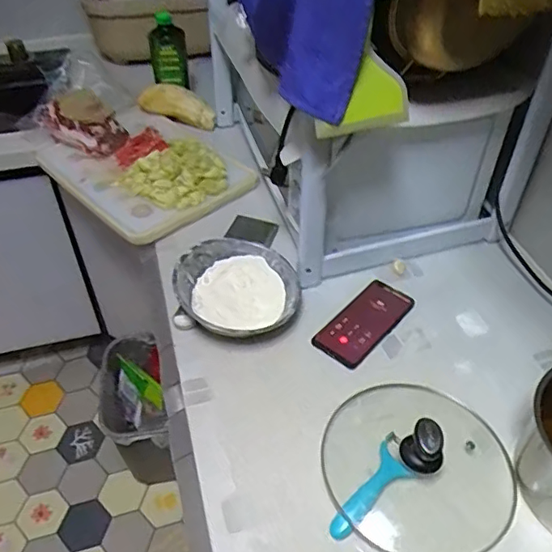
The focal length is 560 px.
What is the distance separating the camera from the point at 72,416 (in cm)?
152.5

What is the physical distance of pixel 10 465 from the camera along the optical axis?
1.440 metres

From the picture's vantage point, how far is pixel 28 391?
1556mm

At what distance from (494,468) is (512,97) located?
0.500 meters

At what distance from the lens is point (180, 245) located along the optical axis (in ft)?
3.264

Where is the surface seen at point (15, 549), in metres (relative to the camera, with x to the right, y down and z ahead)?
(-0.604, 0.636, 1.294)

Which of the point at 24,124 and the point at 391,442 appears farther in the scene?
the point at 24,124

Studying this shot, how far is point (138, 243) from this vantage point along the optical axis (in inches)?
36.56

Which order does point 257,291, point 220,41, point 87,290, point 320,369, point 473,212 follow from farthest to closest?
point 87,290 > point 220,41 > point 473,212 > point 257,291 > point 320,369

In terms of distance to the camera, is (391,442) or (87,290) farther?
(87,290)

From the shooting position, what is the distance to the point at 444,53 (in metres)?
0.675

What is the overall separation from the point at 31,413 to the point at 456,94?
1.349 m

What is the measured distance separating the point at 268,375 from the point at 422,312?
0.257 meters

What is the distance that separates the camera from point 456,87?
0.741 metres

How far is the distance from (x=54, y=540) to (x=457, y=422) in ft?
3.510

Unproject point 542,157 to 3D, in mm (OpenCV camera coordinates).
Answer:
(413, -184, 864)

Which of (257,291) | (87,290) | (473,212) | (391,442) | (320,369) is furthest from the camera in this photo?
(87,290)

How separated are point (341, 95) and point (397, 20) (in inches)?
4.72

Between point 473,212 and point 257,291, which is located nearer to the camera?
point 257,291

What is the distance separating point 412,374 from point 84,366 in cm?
114.3

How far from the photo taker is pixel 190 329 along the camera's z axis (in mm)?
811

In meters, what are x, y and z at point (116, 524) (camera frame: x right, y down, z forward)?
(-0.383, 0.597, 1.338)

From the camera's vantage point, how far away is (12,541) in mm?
1314
